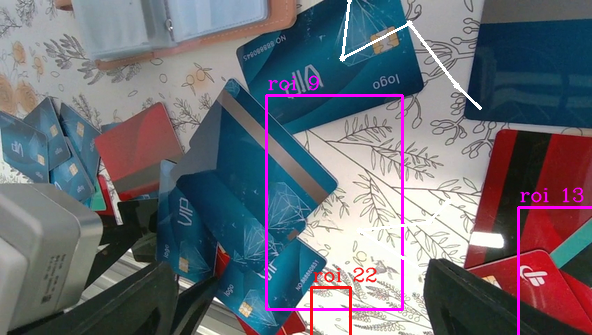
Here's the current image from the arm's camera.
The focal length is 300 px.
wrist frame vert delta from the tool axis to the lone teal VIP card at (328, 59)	2.3 inches up.
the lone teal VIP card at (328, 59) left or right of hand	Right.
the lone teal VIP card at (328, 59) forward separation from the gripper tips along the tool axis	3.2 inches.
